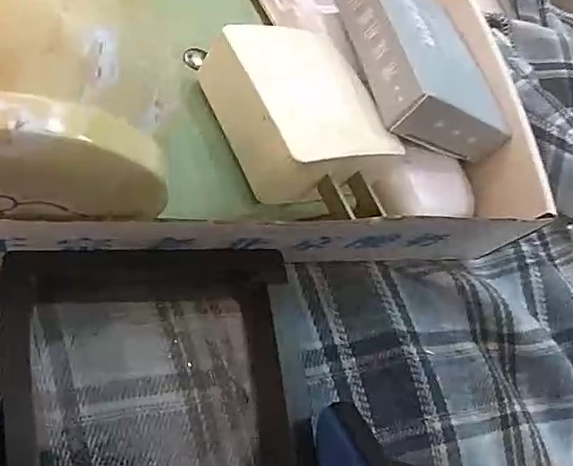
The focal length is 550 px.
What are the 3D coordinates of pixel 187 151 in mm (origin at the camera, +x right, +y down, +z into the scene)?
(-26, -22, 147)

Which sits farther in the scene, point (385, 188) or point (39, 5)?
point (385, 188)

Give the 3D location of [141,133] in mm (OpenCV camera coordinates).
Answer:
(-24, -17, 89)

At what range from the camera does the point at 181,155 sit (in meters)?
0.146

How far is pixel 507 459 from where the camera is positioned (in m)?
0.162

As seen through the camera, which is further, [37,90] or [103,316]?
[103,316]

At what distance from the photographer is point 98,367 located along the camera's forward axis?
126 millimetres

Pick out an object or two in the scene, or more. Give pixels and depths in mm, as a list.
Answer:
- black square case [154,415]: 127 mm
- cardboard box [73,245]: 113 mm

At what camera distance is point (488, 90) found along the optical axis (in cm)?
17.9

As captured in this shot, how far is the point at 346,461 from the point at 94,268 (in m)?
0.070

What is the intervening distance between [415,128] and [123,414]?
115 mm

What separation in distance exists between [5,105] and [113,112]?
0.018 m

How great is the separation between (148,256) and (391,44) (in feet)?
0.317

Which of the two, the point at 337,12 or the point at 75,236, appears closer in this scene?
the point at 75,236

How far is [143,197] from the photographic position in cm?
9.9

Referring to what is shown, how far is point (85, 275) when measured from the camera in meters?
0.123

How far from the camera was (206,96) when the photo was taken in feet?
0.504

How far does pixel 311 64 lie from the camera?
0.510ft
